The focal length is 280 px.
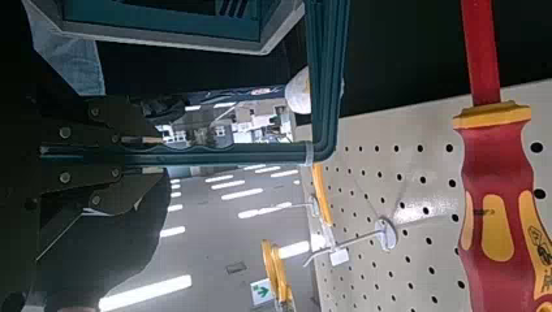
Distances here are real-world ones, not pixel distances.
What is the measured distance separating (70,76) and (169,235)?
10.692 feet

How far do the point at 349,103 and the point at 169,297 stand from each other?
3.467 metres

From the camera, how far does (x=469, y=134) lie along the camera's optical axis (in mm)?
114

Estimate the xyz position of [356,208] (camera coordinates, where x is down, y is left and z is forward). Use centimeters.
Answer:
(6.3, -10.0, 36.0)

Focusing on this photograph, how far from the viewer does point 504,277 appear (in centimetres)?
10.8

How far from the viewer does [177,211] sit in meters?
4.014

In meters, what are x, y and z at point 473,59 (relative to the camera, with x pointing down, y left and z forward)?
(-0.040, -0.078, 0.112)

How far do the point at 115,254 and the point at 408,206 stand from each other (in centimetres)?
90.3

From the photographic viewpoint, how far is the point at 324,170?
16.54 inches

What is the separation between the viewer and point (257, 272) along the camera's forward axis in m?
3.436

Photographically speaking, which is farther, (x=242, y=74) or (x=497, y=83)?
(x=242, y=74)

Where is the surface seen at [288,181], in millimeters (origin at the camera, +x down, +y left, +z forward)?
(365, -174, 4678)

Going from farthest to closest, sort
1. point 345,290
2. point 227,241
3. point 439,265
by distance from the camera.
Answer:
point 227,241 → point 345,290 → point 439,265

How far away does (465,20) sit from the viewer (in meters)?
0.114

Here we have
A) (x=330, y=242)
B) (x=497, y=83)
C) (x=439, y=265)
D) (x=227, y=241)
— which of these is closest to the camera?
(x=497, y=83)

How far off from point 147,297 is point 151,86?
2.747 m

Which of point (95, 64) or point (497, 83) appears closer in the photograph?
point (497, 83)

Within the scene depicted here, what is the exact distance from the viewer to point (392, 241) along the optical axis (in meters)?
0.301

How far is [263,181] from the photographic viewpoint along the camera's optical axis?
4.612 metres

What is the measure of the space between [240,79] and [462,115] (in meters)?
1.541

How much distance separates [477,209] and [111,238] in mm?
974

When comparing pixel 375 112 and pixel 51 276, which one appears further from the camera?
pixel 51 276

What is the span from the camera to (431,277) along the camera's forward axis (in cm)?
26.2
